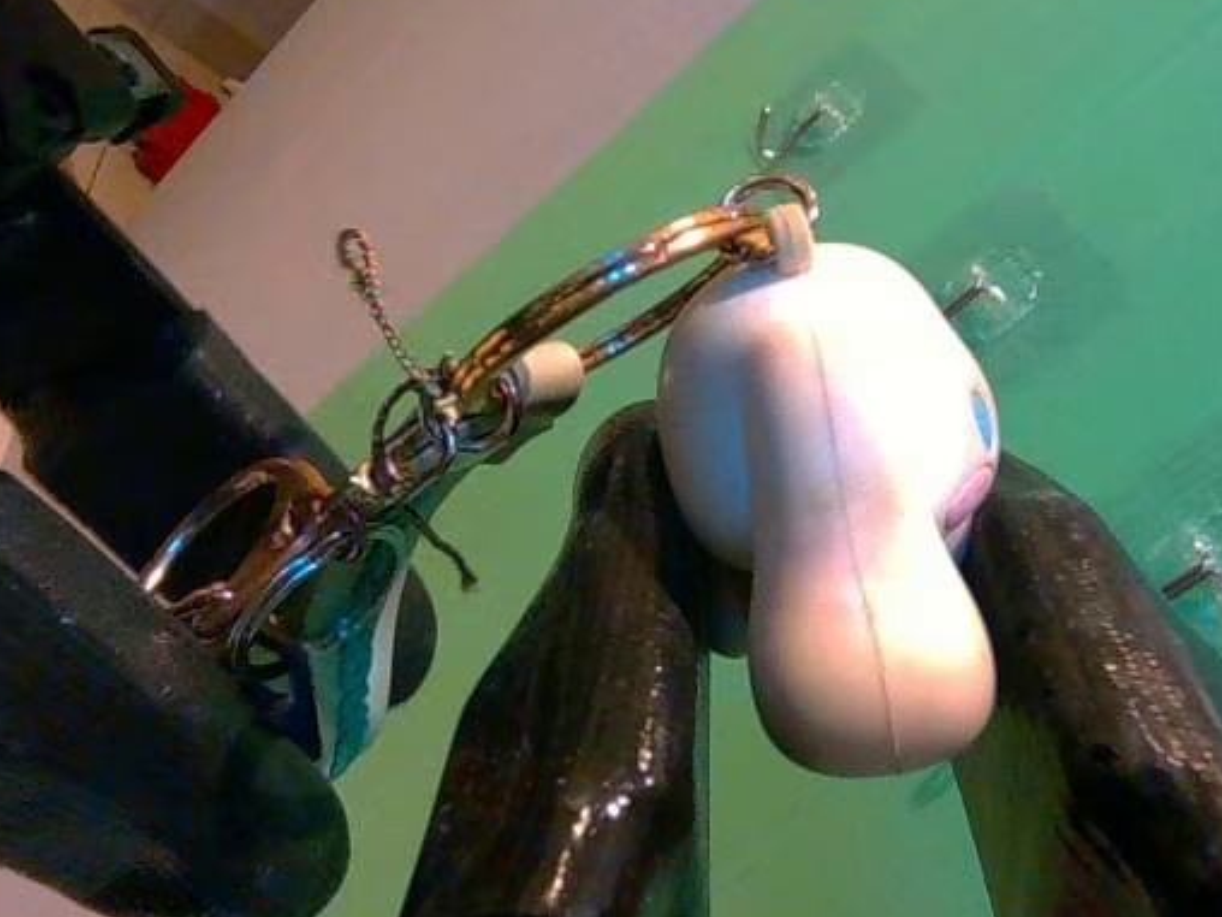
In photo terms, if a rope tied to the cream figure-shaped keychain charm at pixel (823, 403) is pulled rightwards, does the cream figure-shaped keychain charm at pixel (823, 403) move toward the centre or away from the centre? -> away from the centre
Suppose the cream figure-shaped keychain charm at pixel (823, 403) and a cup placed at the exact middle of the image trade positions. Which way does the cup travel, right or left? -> right
